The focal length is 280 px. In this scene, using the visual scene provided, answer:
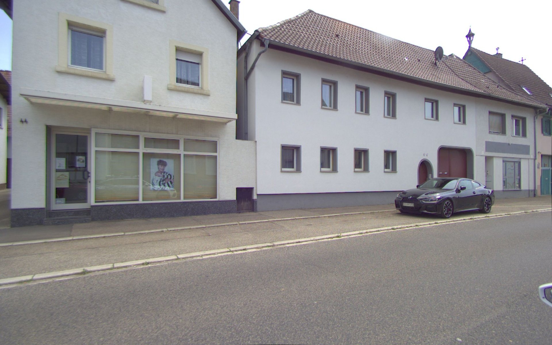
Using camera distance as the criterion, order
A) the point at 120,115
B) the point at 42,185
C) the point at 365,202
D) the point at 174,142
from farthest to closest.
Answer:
the point at 365,202, the point at 174,142, the point at 120,115, the point at 42,185

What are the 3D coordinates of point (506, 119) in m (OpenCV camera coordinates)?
(15.07, -3.51, 18.67)

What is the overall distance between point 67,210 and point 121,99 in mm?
3322

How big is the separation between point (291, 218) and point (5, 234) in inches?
281

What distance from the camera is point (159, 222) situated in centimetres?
796

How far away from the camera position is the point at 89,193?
26.0 feet

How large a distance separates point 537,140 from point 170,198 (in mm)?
25388

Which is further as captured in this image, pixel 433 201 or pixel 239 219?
pixel 433 201

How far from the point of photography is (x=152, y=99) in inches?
347

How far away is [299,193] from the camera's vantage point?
1154cm

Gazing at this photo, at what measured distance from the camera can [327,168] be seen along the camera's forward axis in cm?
1225

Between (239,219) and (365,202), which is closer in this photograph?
(239,219)

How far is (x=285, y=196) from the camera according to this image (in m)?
11.2

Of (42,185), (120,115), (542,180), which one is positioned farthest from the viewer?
(542,180)

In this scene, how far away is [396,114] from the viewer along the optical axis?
14.2 meters

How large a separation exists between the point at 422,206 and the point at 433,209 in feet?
1.23

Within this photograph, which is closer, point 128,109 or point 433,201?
point 128,109

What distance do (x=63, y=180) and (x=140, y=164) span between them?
2.04 meters

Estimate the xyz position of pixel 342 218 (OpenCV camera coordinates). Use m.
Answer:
(2.12, 1.37, 9.26)

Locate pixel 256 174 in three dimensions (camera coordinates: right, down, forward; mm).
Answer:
(-794, 11, 10625)

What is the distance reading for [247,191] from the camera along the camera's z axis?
34.7 feet

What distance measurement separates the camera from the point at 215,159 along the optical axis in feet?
32.1

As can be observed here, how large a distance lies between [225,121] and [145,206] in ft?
12.3
